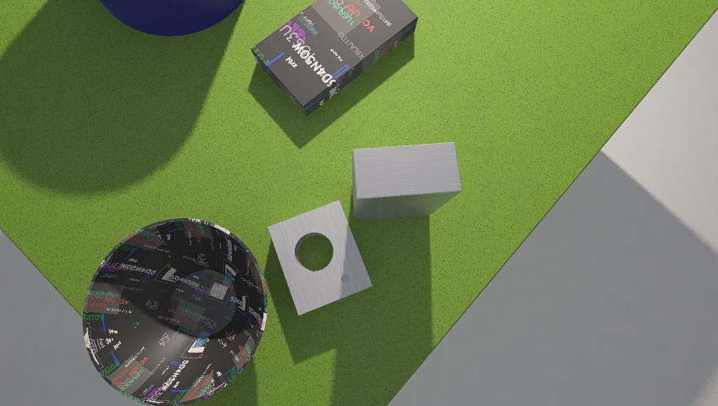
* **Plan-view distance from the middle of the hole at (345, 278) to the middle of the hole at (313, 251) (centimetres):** 4.4 cm
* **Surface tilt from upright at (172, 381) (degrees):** 32 degrees
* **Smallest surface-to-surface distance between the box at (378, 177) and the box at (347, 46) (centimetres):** 10.3 cm
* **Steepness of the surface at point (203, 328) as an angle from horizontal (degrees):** 0 degrees
